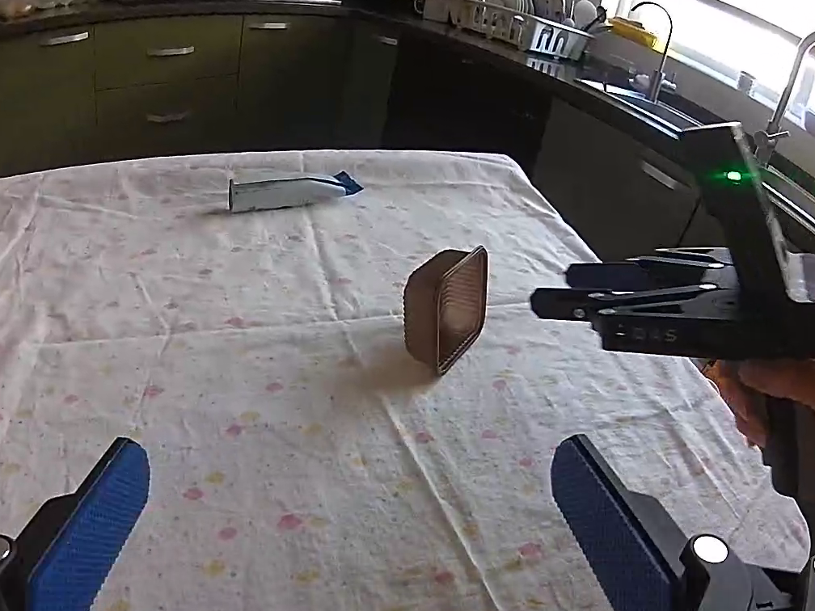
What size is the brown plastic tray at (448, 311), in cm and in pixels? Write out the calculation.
Physical size ≈ 7.7 cm
Opposite edges: (445, 249), (445, 372)
Size in pixels = 372 − 249 = 123 px
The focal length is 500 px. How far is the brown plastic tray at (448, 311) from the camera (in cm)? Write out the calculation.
Distance = focal length × physical size / size in pixels = 500 × 7.7 / 123 = 31.3 cm
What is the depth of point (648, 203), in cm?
82.0
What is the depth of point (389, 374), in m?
0.300
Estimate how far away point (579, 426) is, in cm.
28.5
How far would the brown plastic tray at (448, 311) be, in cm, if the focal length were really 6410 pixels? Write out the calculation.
Distance = focal length × physical size / size in pixels = 6410 × 7.7 / 123 = 401.3 cm
